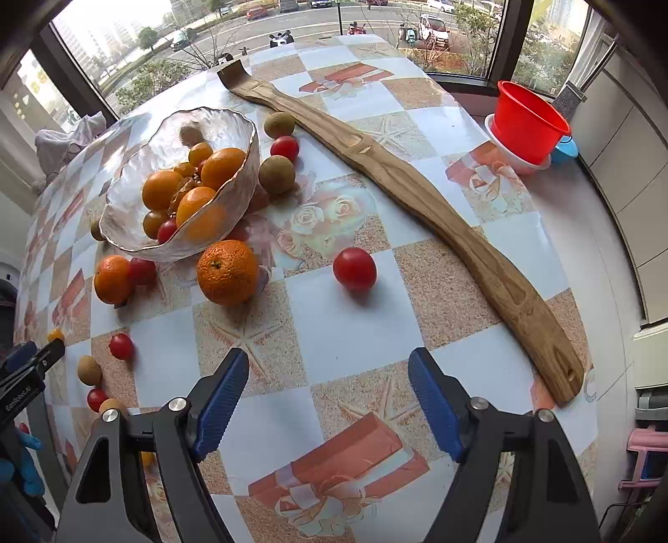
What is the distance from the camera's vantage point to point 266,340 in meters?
0.14

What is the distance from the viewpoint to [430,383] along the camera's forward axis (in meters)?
0.09

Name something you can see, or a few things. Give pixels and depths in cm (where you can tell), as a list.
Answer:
- red bucket [528,121]
- cherry tomato [354,268]: 12.9 cm
- big orange [227,272]: 12.5 cm
- glass bowl [234,125]
- long curved wooden tray [417,183]: 14.9 cm

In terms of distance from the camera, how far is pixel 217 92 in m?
0.23

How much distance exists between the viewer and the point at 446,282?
0.14m

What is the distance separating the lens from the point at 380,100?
7.56 inches

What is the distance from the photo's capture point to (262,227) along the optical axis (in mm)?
164

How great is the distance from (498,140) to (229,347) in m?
1.13

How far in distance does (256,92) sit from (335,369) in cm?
27.3

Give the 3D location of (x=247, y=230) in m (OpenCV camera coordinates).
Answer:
(-0.054, -0.037, 0.164)

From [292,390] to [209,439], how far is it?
0.225ft

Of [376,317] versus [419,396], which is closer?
[419,396]

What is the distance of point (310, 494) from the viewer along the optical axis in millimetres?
110

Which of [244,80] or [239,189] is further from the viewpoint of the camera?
[244,80]

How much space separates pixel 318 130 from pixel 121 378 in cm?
24.8

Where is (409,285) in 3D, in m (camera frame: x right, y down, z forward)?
(0.047, 0.000, 0.142)

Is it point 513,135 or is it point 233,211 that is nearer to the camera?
point 233,211

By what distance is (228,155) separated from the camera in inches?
5.62
